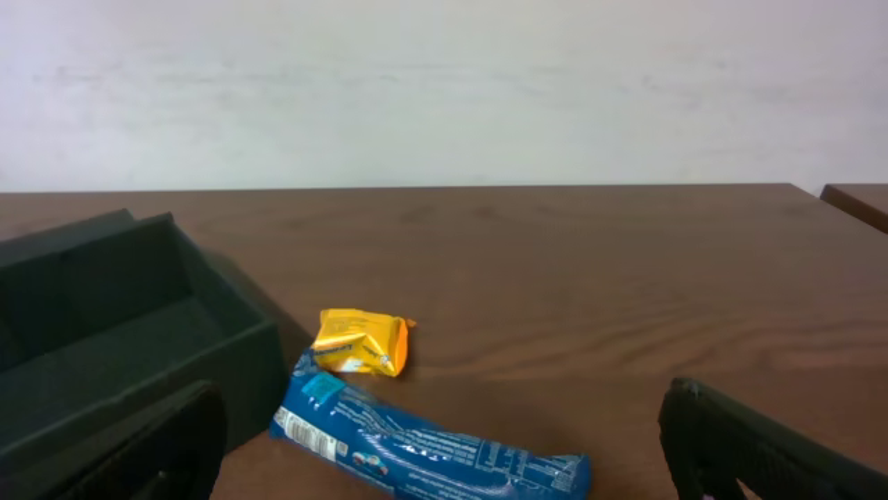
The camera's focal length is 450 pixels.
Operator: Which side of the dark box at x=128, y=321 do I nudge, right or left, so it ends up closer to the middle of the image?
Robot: Left
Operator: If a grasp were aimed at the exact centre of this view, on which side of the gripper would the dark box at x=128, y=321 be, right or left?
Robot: Left
